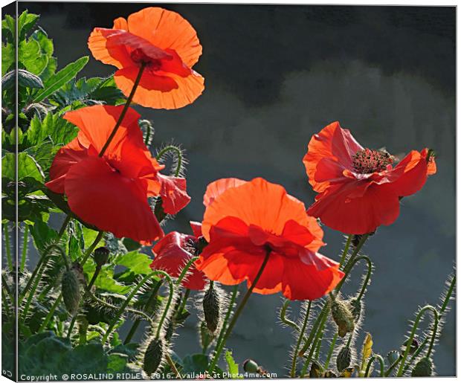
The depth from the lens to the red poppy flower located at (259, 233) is 58.1cm.
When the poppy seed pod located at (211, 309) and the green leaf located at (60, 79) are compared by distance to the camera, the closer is the poppy seed pod.
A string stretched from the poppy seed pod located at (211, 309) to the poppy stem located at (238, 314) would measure 3.4cm.
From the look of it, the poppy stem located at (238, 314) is 60.3cm from the camera.
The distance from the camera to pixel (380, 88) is 80.9cm.
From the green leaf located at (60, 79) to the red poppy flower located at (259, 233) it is 19.9cm.
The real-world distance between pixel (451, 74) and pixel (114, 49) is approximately 25.0cm.
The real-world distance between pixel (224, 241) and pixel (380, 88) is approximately 25.0cm.
